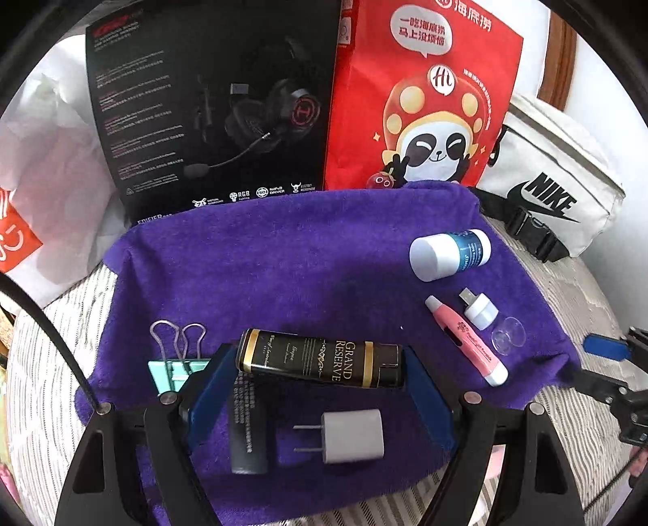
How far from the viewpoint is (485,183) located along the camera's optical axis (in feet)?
0.923

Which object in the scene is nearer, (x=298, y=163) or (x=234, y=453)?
(x=234, y=453)

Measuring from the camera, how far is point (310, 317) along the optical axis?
0.165 metres

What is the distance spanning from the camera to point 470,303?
166 mm

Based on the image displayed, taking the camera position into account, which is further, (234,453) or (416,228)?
(416,228)

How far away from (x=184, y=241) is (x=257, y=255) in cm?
6.2

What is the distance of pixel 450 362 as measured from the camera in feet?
0.491

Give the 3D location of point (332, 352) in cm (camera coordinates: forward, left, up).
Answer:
(10.9, -0.6, -3.2)

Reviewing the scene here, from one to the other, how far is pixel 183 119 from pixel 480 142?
32.3cm

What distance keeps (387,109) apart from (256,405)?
247 mm

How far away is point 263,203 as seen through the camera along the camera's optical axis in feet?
0.619

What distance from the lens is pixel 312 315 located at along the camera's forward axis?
16.7 cm

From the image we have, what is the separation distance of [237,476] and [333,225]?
197 mm

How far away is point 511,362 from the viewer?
0.148 metres

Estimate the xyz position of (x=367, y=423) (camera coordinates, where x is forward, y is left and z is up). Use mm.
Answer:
(103, -23, -68)

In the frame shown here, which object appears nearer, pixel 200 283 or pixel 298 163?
pixel 200 283

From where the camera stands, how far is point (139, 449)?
0.280 feet

